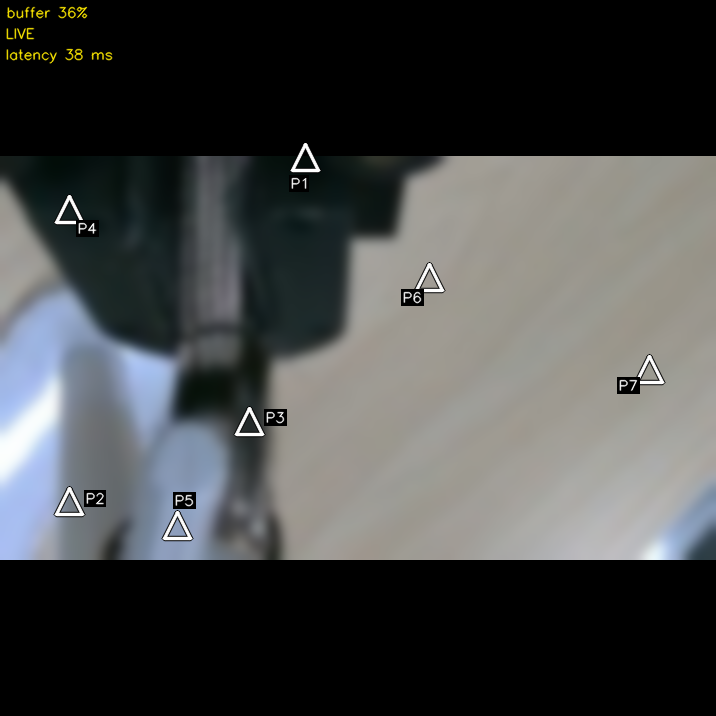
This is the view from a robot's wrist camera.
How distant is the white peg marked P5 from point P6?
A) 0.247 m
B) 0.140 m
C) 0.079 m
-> A
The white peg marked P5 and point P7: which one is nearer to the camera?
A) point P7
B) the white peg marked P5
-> B
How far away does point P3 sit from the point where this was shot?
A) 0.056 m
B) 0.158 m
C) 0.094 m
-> C
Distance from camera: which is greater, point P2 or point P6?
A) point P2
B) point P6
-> B
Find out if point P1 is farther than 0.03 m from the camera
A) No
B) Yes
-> B
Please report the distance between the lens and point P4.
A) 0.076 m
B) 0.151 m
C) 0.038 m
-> A
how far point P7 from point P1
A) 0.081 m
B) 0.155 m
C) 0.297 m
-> C
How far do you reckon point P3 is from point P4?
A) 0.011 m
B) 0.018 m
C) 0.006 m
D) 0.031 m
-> D
